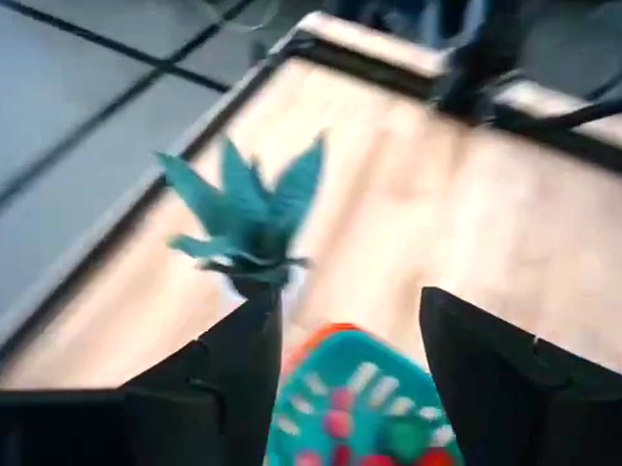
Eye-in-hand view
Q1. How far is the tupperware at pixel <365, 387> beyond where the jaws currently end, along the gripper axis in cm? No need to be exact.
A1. 29 cm

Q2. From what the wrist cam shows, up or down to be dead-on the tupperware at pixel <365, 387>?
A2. down

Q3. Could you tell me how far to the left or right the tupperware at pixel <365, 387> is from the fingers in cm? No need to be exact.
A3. right: 5 cm

